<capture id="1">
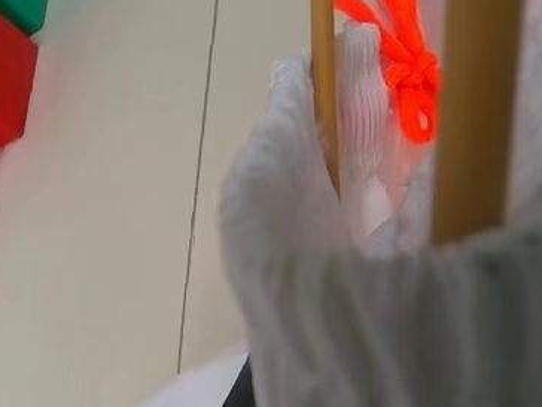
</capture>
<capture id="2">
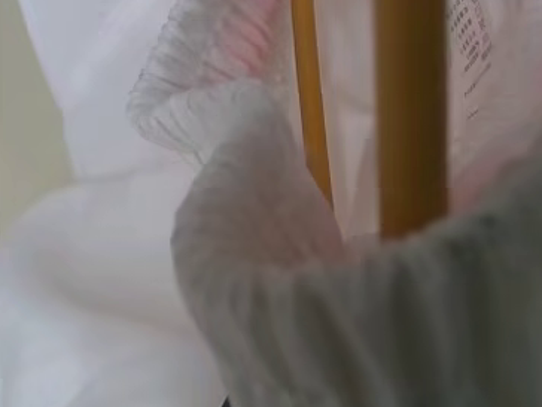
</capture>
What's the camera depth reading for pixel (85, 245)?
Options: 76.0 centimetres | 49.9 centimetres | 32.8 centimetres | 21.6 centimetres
21.6 centimetres
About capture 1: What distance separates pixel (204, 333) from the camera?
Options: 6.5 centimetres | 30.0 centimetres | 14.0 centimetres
30.0 centimetres
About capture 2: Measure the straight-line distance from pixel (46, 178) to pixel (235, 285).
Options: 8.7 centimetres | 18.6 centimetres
18.6 centimetres
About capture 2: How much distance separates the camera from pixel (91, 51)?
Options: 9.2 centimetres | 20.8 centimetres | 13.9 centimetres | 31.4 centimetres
20.8 centimetres
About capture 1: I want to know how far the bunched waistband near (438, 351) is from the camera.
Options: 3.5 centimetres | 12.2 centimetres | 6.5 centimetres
6.5 centimetres
